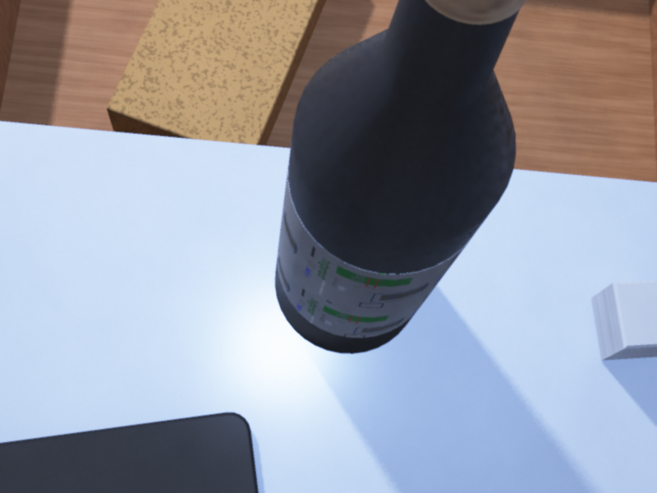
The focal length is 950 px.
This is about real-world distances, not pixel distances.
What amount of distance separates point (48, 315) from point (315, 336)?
13.6cm

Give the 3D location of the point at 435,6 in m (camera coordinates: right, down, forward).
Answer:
(0.025, -0.056, 0.222)

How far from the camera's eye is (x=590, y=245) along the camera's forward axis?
515mm

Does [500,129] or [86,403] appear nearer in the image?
[500,129]

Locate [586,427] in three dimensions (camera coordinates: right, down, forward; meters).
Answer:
(0.132, 0.092, 0.485)

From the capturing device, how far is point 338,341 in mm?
460

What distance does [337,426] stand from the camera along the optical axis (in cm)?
47.4

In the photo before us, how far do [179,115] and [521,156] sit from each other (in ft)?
0.73

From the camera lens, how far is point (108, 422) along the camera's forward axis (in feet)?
1.53

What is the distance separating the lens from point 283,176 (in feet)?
1.68

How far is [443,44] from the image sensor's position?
0.23 m

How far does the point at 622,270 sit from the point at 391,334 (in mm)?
139

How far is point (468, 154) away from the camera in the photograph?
28.4cm

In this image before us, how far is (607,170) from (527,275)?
15.7cm

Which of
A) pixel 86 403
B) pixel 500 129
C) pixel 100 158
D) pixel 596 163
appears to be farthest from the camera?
pixel 596 163

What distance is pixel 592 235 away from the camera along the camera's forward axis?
517 millimetres

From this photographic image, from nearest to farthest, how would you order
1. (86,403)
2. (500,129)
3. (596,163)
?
(500,129) → (86,403) → (596,163)

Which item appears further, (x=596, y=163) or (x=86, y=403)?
(x=596, y=163)

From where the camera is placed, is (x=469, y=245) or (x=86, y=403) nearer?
(x=86, y=403)

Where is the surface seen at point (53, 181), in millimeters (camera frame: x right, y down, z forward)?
(-144, -34, 500)

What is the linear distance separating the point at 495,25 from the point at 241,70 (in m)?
0.37

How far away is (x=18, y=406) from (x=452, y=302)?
22.4 cm

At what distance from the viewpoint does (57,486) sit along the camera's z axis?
0.45m
